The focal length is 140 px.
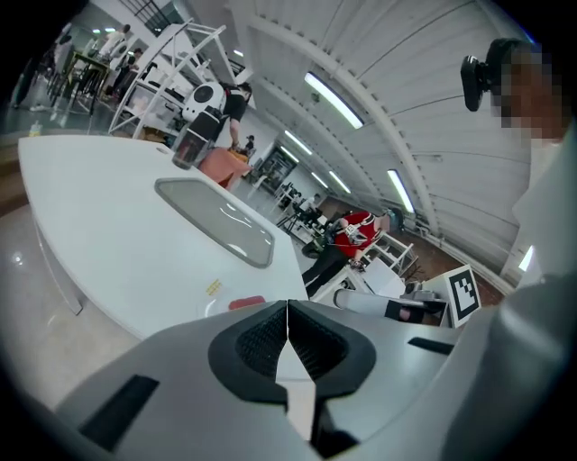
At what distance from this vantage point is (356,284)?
1.06 m

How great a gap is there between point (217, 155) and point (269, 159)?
3.71 meters

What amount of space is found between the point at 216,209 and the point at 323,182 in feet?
15.99

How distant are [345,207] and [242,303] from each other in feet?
16.62

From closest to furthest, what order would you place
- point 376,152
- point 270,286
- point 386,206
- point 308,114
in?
point 270,286 < point 376,152 < point 308,114 < point 386,206

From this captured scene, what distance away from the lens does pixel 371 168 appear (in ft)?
10.12

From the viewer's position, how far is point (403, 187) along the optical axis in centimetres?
211.4

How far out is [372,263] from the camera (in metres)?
1.19

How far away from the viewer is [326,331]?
0.216 feet

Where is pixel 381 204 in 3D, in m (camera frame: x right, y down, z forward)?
(3.055, -0.866, 3.868)

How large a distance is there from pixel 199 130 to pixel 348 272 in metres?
1.45

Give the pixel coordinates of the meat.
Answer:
(247,303)

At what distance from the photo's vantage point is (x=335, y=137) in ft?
10.19

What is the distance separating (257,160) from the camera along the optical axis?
4.84m

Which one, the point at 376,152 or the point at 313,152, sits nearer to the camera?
the point at 376,152

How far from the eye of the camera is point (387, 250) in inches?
126.39

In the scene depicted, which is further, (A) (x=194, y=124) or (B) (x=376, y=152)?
(B) (x=376, y=152)

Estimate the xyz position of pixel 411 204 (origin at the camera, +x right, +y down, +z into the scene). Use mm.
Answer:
(2627, -567, 2276)
